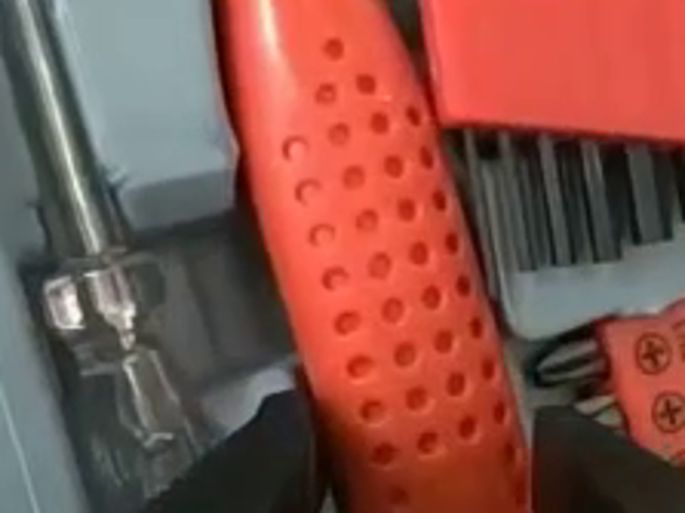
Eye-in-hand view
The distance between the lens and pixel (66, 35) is 9.9 cm.
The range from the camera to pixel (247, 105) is 10.3 cm.
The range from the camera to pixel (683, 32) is 11.5 cm.
